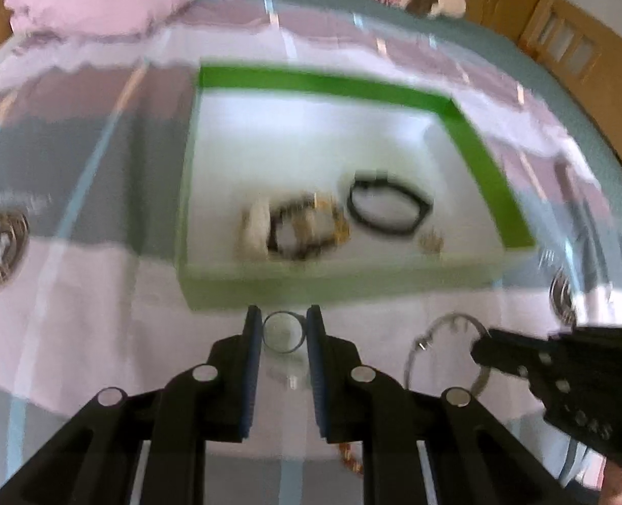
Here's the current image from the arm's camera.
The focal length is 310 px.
<question>Estimate the distance that separates the bedspread seen at (79, 318) and the green box seen at (333, 281).</question>
<answer>That's roughly 17.8 cm.</answer>
<question>How far is the bedspread seen at (79, 318) from where the picture was taken?</question>
<answer>Looks like 17.4 cm.</answer>
<question>Which is farther away in this picture, the green box seen at (333, 281) or the spot at (114, 79)?</question>
<answer>My answer is the spot at (114, 79).</answer>
<question>Compare the depth of the spot at (31, 252) and the spot at (172, 5). Which is farther?</question>
<answer>The spot at (172, 5), by depth.</answer>
<question>Which object, the spot at (86, 133) or the spot at (249, 390), has more distance to the camera?</question>
<answer>The spot at (86, 133) is the more distant one.</answer>
<question>Say the depth of the spot at (305, 27).</question>
<answer>Maybe 45.3 cm.</answer>
